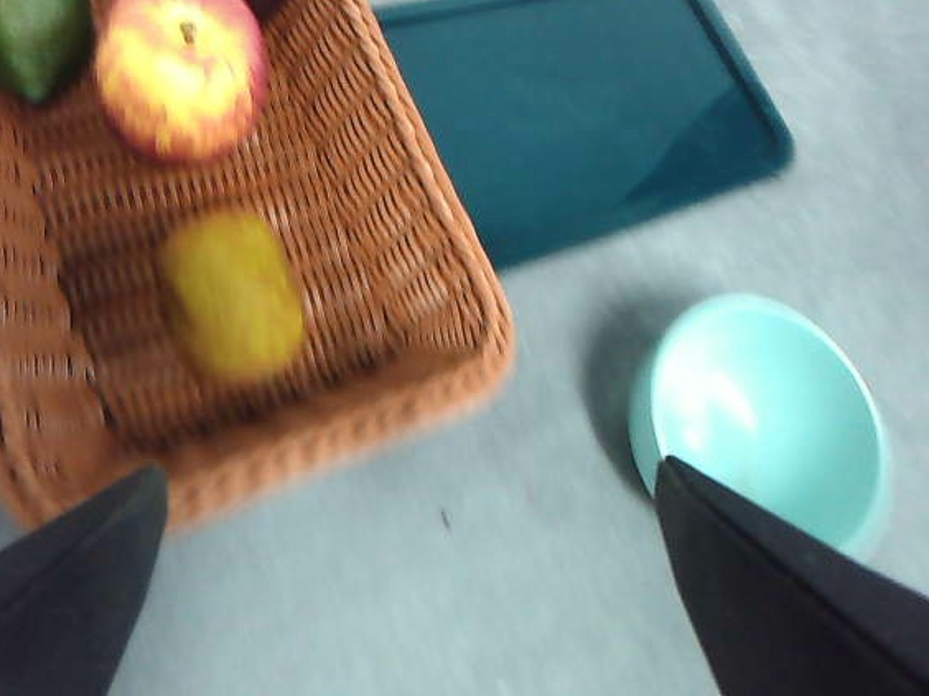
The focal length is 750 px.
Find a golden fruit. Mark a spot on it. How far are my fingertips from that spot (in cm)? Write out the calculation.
Where the fingertips would meet: pixel (420, 481), depth ≈ 12.3 cm
Golden fruit: pixel (233, 296), depth ≈ 28.6 cm
Ahead = object depth - fingertip depth = 28.6 - 12.3 = 16.3 cm
Right of the fingertips ≈ -7.1 cm
Down from the fingertips ≈ -3.2 cm
Distance = √(ahead² + right² + down²) = √(16.3² + (-7.1)² + (-3.2)²) = 18.1 cm
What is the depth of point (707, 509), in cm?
10.2
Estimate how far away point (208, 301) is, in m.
0.285
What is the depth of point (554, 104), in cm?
43.3
